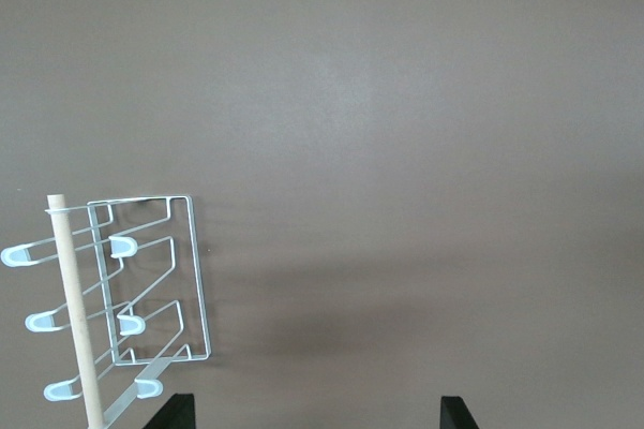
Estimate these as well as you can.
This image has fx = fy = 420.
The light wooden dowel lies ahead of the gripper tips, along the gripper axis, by 21 cm.
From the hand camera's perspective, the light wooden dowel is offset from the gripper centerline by 8 cm up.
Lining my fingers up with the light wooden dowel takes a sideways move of 25 cm to the left.
